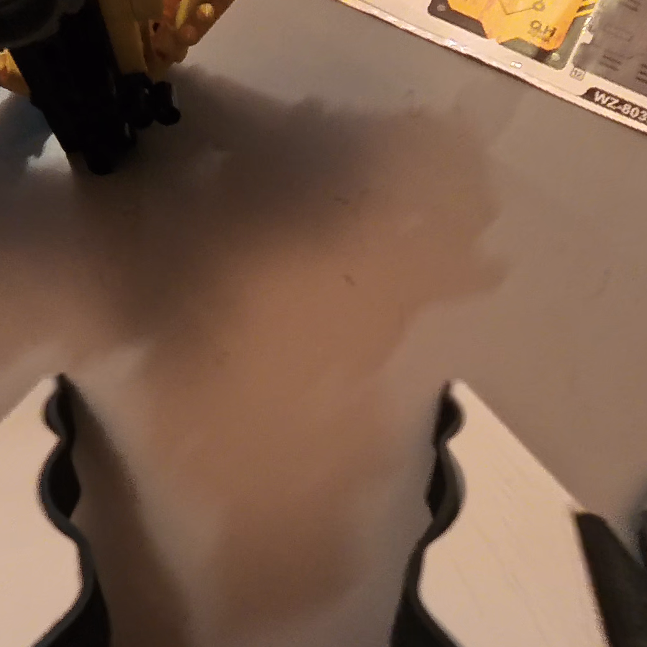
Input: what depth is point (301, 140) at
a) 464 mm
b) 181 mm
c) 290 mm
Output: b
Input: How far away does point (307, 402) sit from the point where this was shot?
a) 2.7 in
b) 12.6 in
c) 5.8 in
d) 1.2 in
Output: c
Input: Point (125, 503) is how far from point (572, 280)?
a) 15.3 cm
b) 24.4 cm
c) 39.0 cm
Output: a
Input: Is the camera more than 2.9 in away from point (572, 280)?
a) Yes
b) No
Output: a
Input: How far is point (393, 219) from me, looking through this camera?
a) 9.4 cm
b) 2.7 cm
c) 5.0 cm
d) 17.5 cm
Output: d
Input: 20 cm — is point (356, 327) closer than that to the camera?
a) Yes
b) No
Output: a
